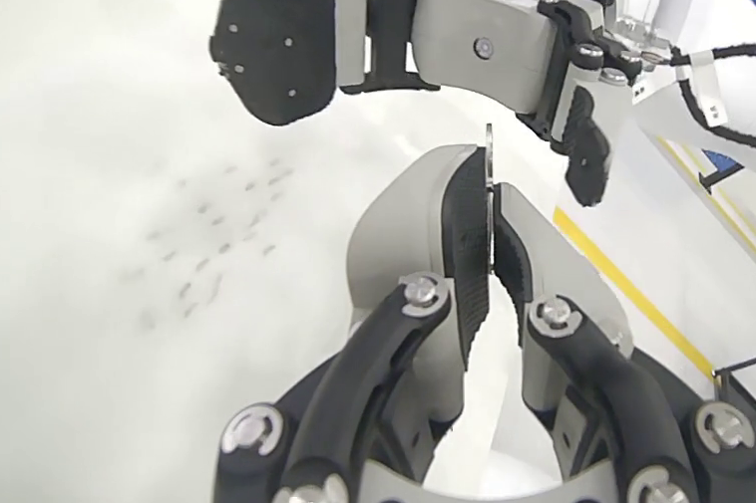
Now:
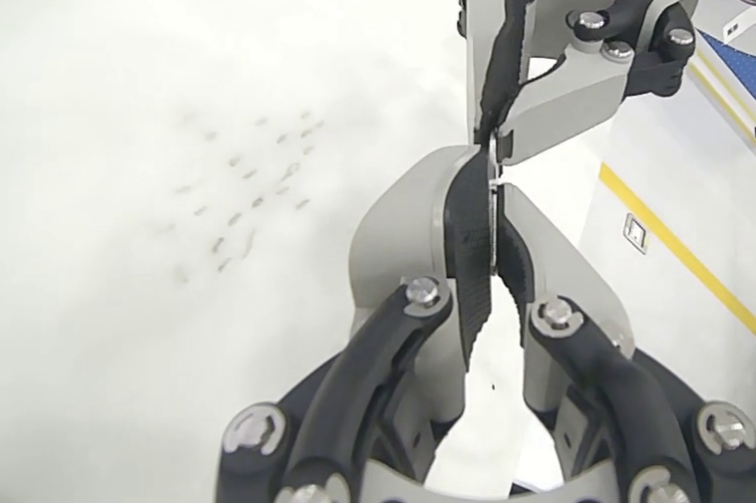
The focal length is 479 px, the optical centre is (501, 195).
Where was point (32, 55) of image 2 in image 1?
[8, 102]
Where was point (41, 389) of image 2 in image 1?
[7, 435]
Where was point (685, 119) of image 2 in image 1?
[634, 162]
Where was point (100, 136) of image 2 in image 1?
[72, 183]
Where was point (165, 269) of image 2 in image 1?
[132, 314]
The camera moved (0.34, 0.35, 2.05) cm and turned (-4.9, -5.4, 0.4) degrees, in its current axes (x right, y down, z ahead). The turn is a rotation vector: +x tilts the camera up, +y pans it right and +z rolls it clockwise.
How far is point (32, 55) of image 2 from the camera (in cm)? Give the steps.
Match in image 1: (8, 102)
Lens distortion: too large to triangulate
Estimated depth: about 20.3 cm
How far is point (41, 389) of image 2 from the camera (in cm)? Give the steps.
Match in image 1: (7, 435)
Lens distortion: too large to triangulate
Estimated depth: about 16.3 cm
